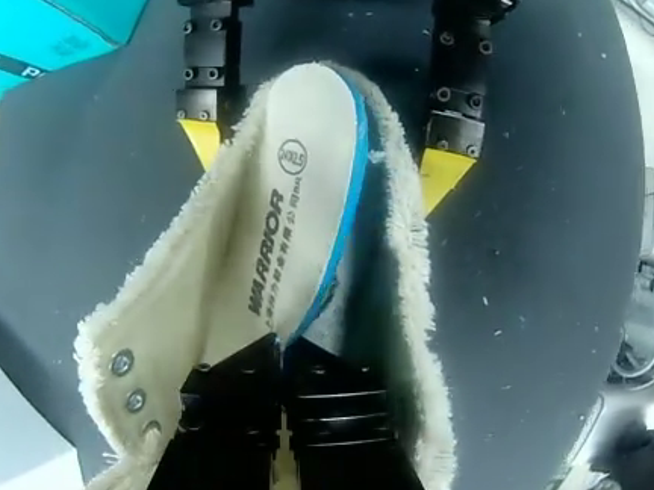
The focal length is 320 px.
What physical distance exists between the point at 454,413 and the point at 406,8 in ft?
0.88

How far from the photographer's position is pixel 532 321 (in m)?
0.15

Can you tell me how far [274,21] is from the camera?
0.21m

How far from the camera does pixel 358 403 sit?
0.237 feet

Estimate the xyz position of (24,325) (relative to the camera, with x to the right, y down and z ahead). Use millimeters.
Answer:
(-357, 116, 252)

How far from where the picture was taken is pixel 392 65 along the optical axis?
0.18 metres

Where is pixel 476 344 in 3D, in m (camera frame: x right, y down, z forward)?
(0.081, 0.054, 0.154)

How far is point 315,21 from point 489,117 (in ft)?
0.48

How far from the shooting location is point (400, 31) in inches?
7.34

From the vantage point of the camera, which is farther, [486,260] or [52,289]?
[52,289]

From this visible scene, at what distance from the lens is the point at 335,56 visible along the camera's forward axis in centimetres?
19.3

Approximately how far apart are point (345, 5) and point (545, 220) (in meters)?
0.21

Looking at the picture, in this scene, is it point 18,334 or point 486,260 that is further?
point 18,334

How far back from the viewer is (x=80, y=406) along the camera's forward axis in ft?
0.70

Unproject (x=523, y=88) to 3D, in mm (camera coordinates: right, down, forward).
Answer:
(134, -95, 163)

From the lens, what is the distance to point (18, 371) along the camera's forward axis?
24.8 cm

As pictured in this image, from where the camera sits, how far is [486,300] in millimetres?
156

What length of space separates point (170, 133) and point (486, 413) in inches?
11.56

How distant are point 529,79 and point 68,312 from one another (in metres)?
0.43

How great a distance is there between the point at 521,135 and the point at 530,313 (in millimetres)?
102
